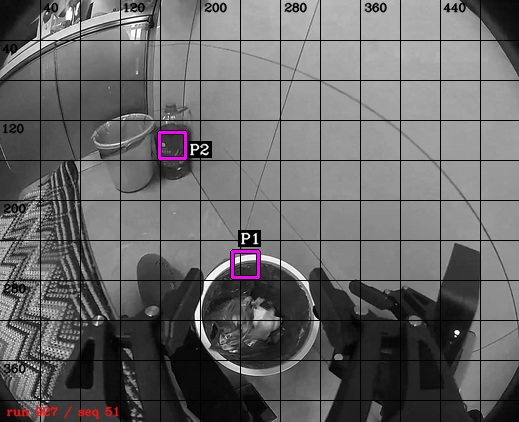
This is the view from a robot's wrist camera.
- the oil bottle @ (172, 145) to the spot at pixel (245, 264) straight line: 610 mm
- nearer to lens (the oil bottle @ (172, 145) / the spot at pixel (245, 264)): the spot at pixel (245, 264)
